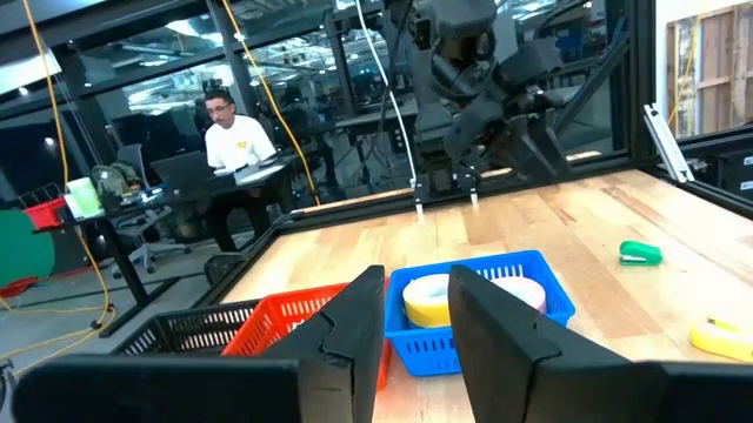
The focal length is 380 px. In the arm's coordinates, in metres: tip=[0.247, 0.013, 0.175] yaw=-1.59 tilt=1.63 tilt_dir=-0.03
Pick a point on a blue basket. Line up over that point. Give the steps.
Blue basket: at (425, 346)
Spot straight below the gripper: below the image
Offset right in the image ≈ -0.004 m
Offset up in the image ≈ 0.170 m
Image right, in the arm's axes = (cos(yaw), sin(yaw)) = (cos(-1.59), sin(-1.59)) = (-0.019, -1.000)
Image up, in the arm's axes = (-sin(yaw), cos(yaw)) = (1.000, -0.019)
Move = offset right · image right + offset up · image up = -0.004 · (-0.019, -1.000) + 0.170 · (1.000, -0.019) = (0.170, 0.001) m
Target = tip + move = (0.247, 0.013) + (0.170, 0.001) = (0.417, 0.014) m
Length of the move = √(0.170² + 0.001²) = 0.170 m
Lined up already (within 0.02 m)? 0.170 ≥ 0.02, so no
